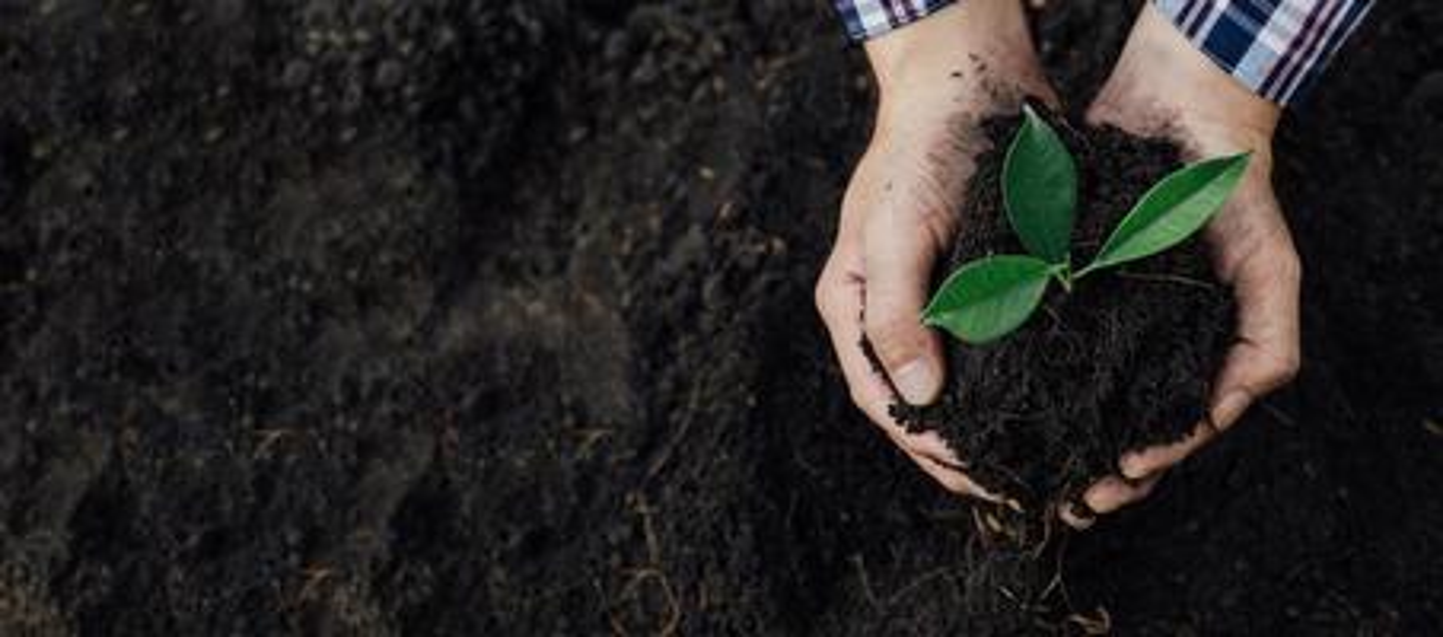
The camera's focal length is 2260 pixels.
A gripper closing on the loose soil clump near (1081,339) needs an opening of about 0.102 m.
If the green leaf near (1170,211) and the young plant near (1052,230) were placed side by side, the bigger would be the young plant.
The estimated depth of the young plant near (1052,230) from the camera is 0.774 m.
